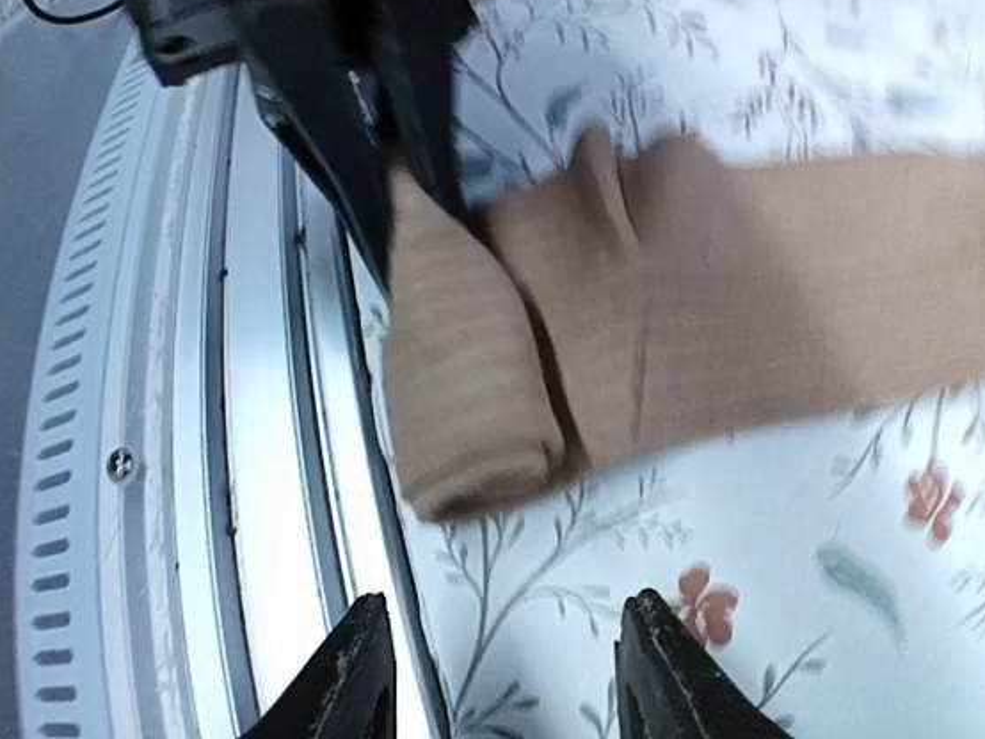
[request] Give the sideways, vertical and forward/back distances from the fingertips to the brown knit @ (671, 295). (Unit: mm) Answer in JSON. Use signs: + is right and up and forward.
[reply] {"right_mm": 42, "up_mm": 28, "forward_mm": 71}
